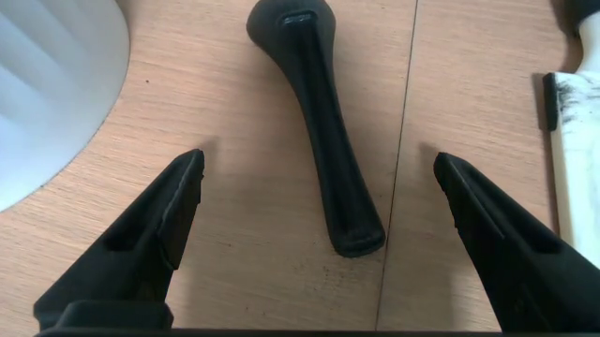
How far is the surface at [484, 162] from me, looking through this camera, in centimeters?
14.4 cm or so.
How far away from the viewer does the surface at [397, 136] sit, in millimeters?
Estimated at 149 mm.
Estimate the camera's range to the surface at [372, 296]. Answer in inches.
Roughly 5.2 in from the viewpoint.
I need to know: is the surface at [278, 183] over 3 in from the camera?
Yes.
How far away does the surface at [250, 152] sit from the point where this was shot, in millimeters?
Somewhere near 148 mm.
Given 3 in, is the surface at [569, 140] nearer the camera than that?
No.
